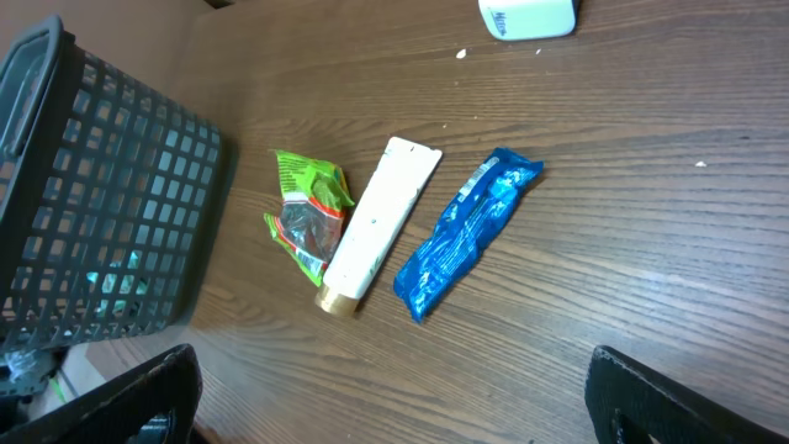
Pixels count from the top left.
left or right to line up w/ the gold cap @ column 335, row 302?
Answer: Left.
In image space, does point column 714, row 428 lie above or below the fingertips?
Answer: Below.
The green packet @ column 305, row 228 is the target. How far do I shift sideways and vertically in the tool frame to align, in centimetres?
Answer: 11cm to the left, then 14cm down.
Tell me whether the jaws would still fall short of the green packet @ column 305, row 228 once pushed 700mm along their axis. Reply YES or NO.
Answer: NO.
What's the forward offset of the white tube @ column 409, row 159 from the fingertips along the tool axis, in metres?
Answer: 0.37m.
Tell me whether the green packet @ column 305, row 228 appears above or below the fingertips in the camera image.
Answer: Above.
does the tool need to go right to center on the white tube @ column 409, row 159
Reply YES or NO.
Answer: YES.
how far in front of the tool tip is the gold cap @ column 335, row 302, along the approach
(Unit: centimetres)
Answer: 29cm.
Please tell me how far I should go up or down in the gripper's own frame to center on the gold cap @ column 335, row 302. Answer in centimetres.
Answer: 19cm down.
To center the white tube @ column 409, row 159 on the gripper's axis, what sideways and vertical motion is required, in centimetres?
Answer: 2cm to the right, then 6cm down.
